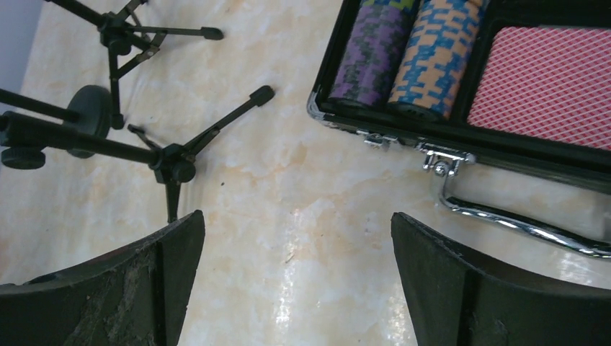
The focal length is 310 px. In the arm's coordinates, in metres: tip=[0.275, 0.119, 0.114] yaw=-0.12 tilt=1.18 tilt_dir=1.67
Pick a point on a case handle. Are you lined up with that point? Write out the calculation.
Case handle: at (504, 222)
Where the gripper would land if lowered vertically: (362, 232)
Error right in the picture ≈ 0.092 m
Error up in the picture ≈ 0.001 m
Picture right, in the arm's axes = (cos(yaw), sin(yaw)) = (cos(-0.12), sin(-0.12)) = (0.993, -0.120)
Picture up, in the arm's axes = (-sin(yaw), cos(yaw)) = (0.120, 0.993)
Move = error right * picture right + error up * picture up = 0.092 * (0.993, -0.120) + 0.001 * (0.120, 0.993) = (0.091, -0.010) m
Goal = tip + move = (0.275, 0.119) + (0.091, -0.010) = (0.366, 0.109) m
Length of the move = sqrt(0.091^2 + (-0.010)^2) = 0.092 m
Lined up (within 0.02 m)? 0.092 >= 0.02, so no
